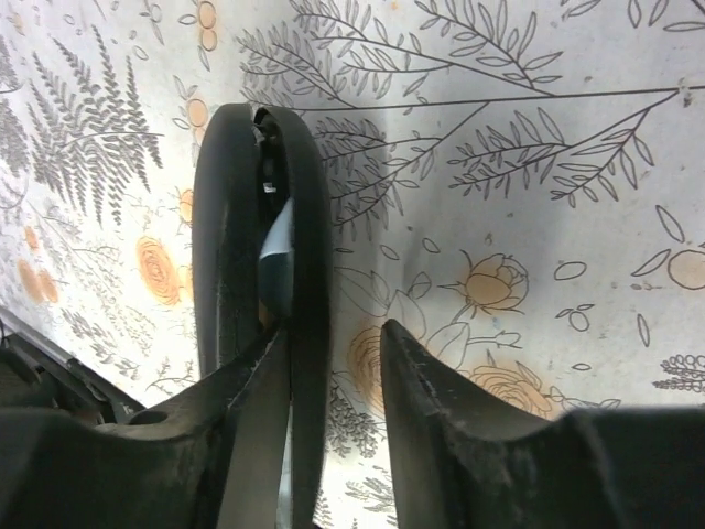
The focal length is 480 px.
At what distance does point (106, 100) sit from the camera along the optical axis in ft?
0.75

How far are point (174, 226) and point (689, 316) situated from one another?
0.665 ft

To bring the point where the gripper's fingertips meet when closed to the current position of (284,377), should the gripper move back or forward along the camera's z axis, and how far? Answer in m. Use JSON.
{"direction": "back", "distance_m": 0.020}

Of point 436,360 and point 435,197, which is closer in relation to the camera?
point 436,360

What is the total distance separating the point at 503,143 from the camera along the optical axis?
12.3cm

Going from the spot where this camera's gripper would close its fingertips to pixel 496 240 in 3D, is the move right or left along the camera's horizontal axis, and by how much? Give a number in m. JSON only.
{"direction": "right", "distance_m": 0.045}

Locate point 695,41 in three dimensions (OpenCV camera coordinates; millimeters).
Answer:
(67, -44, 95)

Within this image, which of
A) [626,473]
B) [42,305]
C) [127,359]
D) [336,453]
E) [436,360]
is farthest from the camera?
[42,305]

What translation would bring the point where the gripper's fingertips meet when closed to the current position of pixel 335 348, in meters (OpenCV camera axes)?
(-0.001, 0.013, 0.037)

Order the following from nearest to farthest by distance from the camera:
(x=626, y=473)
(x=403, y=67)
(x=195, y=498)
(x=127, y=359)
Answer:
(x=626, y=473) < (x=195, y=498) < (x=403, y=67) < (x=127, y=359)

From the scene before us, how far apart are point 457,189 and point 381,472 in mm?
122

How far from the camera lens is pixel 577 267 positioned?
0.400 feet

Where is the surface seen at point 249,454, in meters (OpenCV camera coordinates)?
(-0.018, 0.034, 0.083)

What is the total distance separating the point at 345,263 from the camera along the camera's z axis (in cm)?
16.9

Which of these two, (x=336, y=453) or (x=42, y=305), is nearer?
(x=336, y=453)

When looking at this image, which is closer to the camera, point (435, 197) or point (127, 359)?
point (435, 197)

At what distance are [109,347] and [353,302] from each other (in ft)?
0.77

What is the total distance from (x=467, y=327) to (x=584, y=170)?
0.06 meters

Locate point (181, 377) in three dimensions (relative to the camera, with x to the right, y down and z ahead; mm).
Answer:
(-100, 66, 274)

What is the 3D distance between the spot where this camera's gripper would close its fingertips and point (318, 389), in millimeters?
20

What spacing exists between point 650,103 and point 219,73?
139 mm

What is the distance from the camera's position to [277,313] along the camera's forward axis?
0.13 m

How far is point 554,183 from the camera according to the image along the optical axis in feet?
0.39

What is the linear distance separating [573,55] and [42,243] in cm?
36.5

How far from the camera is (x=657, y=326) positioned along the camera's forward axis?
0.378 feet

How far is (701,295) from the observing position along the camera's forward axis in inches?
4.25

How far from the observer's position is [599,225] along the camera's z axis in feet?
0.38
